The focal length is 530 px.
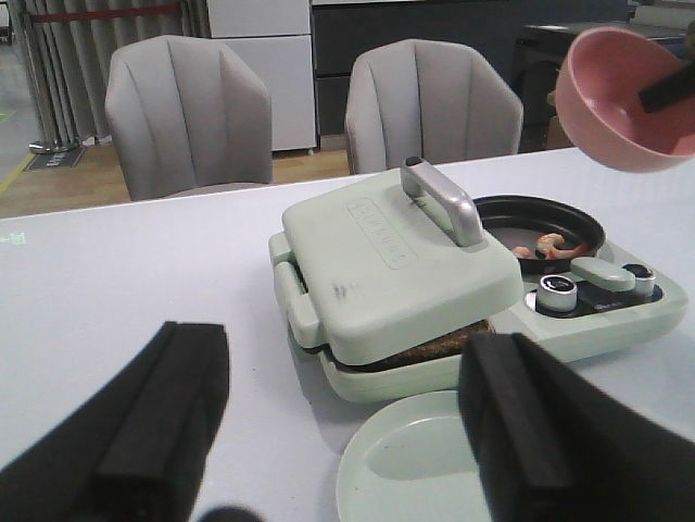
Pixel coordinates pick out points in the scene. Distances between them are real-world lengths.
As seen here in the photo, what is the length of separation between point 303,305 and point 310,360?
0.297 ft

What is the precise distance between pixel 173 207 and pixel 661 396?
2.349ft

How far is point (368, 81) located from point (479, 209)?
0.834 metres

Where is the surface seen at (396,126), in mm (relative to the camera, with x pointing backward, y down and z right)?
(-1452, -300, 132)

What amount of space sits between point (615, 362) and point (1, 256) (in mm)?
765

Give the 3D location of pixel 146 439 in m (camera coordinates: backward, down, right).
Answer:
(-0.071, 0.027, -0.027)

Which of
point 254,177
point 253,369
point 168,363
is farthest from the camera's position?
point 254,177

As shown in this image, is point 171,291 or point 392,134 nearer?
point 171,291

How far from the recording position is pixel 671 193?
2.850 feet

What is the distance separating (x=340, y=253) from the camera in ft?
1.608

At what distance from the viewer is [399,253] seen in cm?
46.5

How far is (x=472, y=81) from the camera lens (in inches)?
56.66

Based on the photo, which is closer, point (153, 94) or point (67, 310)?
point (67, 310)

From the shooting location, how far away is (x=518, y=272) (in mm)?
417

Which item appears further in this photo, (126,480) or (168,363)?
(168,363)

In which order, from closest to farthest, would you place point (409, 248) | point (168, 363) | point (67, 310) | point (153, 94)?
point (168, 363) → point (409, 248) → point (67, 310) → point (153, 94)

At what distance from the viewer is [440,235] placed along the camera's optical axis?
18.60 inches

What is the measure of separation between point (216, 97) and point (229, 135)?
0.405ft

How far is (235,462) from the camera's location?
16.29 inches

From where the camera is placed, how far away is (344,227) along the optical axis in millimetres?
529

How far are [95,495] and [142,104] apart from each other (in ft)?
5.567

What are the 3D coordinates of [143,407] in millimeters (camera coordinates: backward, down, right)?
(-77, 24, -29)

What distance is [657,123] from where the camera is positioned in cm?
45.4
